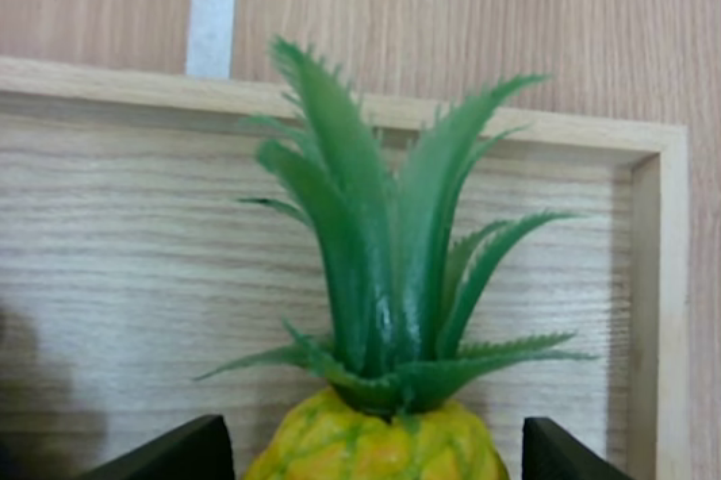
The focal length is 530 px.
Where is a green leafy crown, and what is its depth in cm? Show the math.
Position in the image: (403, 287)
Edges: (390, 415), (432, 128)
Size in the image = √((432 - 390)² + (415 - 128)²) = 290 px
Physical size ≈ 5.3 cm
Depth = focal length · physical size / size in the image = 530 · 5.3 / 290 = 9.7 cm
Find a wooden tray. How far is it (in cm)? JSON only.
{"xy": [142, 280], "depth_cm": 13.4}
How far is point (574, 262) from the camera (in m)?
0.148
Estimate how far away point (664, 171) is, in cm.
13.6
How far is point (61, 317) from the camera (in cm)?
13.1
